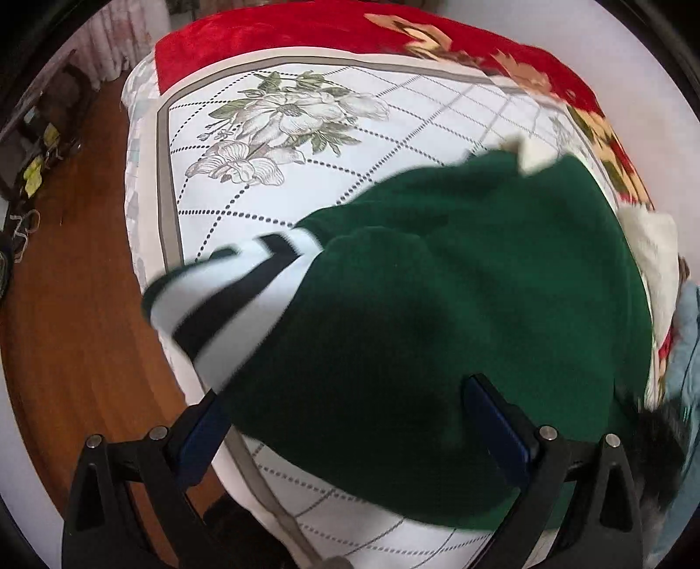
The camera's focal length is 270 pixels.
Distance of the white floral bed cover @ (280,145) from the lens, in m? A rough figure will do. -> 0.17
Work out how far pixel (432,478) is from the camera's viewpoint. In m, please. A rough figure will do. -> 0.10
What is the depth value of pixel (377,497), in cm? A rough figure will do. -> 10
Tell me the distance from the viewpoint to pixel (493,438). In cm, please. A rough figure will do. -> 8
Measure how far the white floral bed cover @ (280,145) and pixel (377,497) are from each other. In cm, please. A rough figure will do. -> 23
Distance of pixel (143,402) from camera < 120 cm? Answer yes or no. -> Yes.
